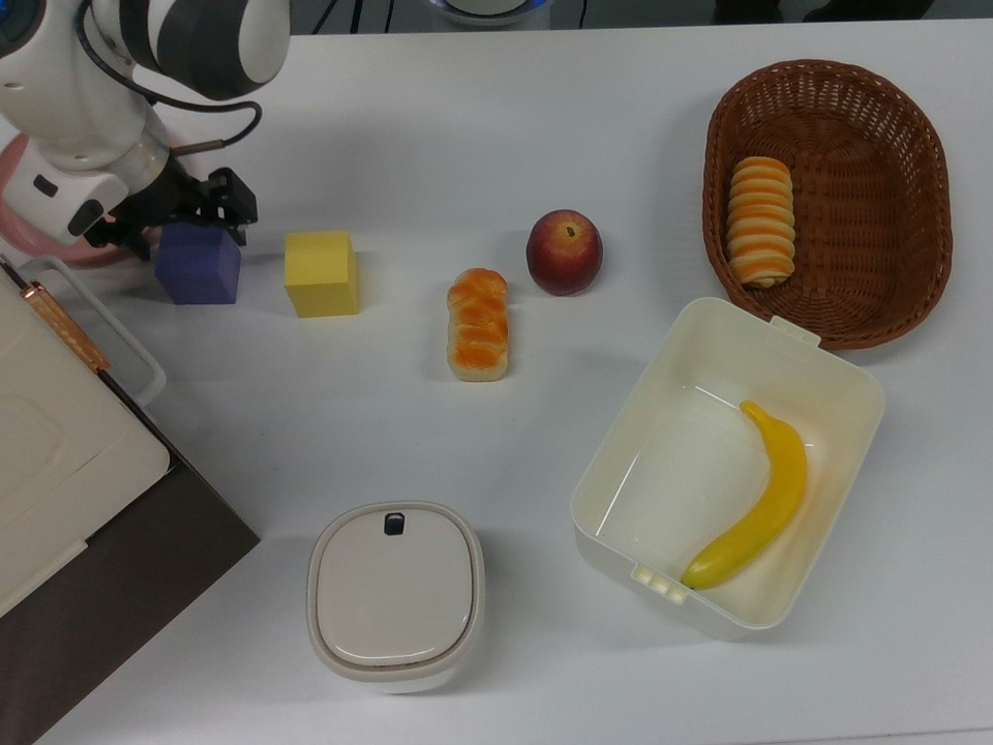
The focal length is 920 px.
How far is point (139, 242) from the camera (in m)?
0.880
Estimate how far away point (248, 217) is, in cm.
85.3
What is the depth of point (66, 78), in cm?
60.2
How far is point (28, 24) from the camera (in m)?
0.571
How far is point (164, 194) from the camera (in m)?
0.764
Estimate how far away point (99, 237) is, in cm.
83.9
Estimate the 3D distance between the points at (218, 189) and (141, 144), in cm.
11.7
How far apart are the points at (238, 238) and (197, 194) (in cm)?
8.4
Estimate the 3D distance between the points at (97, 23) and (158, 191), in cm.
14.9
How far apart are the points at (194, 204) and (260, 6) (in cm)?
24.1
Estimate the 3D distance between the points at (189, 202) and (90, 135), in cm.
15.8
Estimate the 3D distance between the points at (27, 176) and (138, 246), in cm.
17.7
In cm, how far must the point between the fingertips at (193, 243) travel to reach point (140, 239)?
4.8
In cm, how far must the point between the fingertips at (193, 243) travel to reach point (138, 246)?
5.1
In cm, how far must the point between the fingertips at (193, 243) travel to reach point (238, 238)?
5.2
